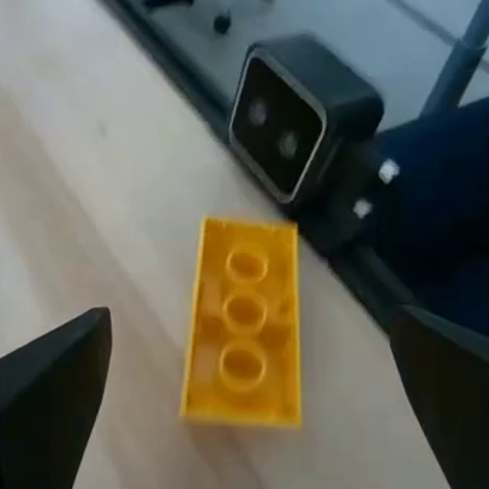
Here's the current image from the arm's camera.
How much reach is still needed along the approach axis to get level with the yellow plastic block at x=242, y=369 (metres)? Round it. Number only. 0.01
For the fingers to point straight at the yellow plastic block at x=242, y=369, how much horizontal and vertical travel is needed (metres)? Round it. 0.00 to the left, 0.02 down
